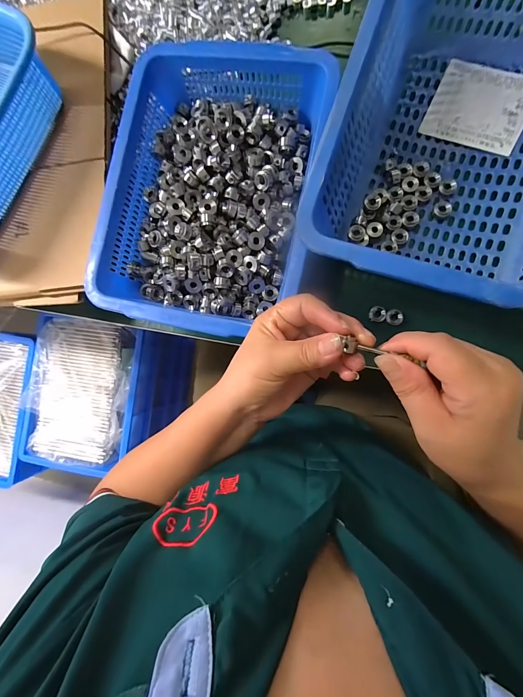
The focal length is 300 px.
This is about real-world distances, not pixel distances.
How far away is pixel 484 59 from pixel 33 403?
1.108m

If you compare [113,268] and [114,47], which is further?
[114,47]

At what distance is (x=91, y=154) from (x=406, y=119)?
1.329 feet

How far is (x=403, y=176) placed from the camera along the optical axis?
0.368 meters

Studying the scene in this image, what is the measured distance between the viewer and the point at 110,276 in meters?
0.341

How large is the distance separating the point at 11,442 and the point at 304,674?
97.6cm

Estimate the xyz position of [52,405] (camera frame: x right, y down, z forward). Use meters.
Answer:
(-0.563, 0.154, 0.803)

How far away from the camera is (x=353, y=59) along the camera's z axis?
287mm

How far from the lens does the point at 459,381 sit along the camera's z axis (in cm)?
17.9

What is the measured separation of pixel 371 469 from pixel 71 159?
19.63 inches

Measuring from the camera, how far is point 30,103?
1.125ft

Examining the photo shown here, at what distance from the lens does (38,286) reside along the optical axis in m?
0.365

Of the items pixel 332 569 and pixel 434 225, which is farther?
pixel 434 225

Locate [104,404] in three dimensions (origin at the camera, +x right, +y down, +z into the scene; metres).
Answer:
(-0.413, 0.149, 0.784)

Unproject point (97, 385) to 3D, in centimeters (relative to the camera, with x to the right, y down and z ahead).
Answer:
(-43.1, 9.8, 78.1)

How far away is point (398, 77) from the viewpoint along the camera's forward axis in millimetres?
373

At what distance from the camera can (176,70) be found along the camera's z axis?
1.138ft

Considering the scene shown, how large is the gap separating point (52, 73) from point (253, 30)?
0.274 meters

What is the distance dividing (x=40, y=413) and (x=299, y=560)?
0.888 m

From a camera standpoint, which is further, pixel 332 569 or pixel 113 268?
pixel 113 268

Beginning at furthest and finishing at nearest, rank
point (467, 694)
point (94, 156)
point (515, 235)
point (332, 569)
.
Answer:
point (94, 156)
point (515, 235)
point (332, 569)
point (467, 694)

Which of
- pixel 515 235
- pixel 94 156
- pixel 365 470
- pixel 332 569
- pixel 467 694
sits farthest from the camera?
pixel 94 156

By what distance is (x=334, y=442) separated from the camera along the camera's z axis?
30.0 centimetres
